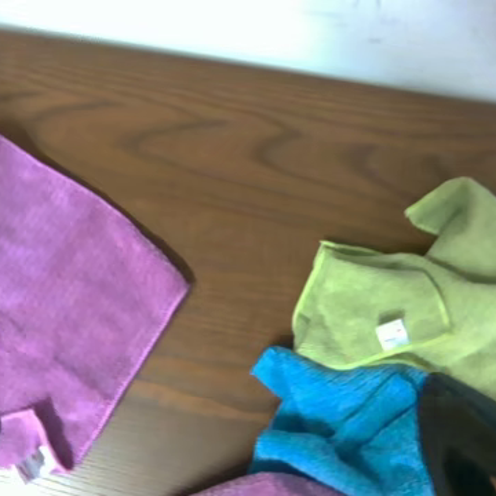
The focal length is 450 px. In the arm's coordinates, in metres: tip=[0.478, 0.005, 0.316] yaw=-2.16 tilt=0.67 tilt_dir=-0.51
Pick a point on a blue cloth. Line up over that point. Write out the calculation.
Blue cloth: pixel (338, 438)
Spot straight below the gripper: (221, 368)
Offset right in the picture ≈ 0.097 m
Offset up in the picture ≈ -0.055 m
Picture right, in the arm's axes = (cos(yaw), sin(yaw)) = (cos(-2.16), sin(-2.16)) = (-0.556, -0.831)
Picture up, in the arm's axes = (-sin(yaw), cos(yaw)) = (0.831, -0.556)
Move = offset right × picture right + offset up × picture up = 0.097 × (-0.556, -0.831) + (-0.055) × (0.831, -0.556) = (-0.100, -0.050) m
Goal = tip + move = (0.478, 0.005) + (-0.100, -0.050) = (0.378, -0.045) m
Length of the move = √((-0.100)² + (-0.050)²) = 0.112 m
Already lined up (within 0.02 m)? 0.112 ≥ 0.02, so no
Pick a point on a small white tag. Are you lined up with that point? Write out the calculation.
Small white tag: pixel (390, 331)
Spot straight below the gripper: (221, 368)
Offset right in the picture ≈ 0.140 m
Offset up in the picture ≈ 0.031 m
Picture right, in the arm's axes = (cos(yaw), sin(yaw)) = (cos(-2.16), sin(-2.16)) = (-0.556, -0.831)
Picture up, in the arm's axes = (-sin(yaw), cos(yaw)) = (0.831, -0.556)
Move = offset right × picture right + offset up × picture up = 0.140 × (-0.556, -0.831) + 0.031 × (0.831, -0.556) = (-0.052, -0.134) m
Goal = tip + move = (0.478, 0.005) + (-0.052, -0.134) = (0.426, -0.129) m
Length of the move = √((-0.052)² + (-0.134)²) = 0.144 m
Lined up (within 0.02 m)? 0.144 ≥ 0.02, so no
